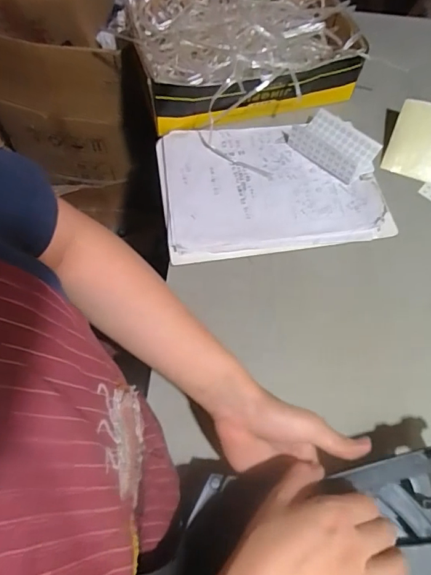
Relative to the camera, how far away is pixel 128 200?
3.597 ft

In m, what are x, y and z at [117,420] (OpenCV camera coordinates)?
(-0.067, 0.090, 0.316)

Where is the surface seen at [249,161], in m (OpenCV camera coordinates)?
(0.052, -0.198, 0.665)

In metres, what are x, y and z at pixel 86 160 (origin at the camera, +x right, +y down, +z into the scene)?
(-0.298, -0.297, 1.005)

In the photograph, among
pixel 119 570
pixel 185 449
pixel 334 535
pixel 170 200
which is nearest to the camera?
pixel 119 570

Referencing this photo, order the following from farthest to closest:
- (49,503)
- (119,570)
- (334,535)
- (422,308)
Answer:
1. (422,308)
2. (334,535)
3. (119,570)
4. (49,503)

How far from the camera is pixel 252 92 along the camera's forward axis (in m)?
0.63

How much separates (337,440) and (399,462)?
0.07 m

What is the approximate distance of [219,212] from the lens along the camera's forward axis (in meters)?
0.62

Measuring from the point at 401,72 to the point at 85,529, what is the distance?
0.79 meters

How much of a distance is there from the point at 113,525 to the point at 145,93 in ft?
2.54

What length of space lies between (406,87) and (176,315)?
63.2 centimetres

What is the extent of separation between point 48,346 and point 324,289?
40.3 centimetres

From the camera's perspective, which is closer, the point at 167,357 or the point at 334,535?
the point at 334,535

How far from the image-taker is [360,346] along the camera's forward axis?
54.5 cm

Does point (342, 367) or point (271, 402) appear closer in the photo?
point (271, 402)

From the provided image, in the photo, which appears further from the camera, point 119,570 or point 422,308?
point 422,308

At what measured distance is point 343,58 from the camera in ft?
2.09

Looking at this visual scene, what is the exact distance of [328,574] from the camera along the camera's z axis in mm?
333

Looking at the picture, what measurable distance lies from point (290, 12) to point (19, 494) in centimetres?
76.3

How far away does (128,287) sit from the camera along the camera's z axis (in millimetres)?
425

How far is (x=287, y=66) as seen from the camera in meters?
0.61

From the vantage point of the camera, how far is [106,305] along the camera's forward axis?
0.41 metres
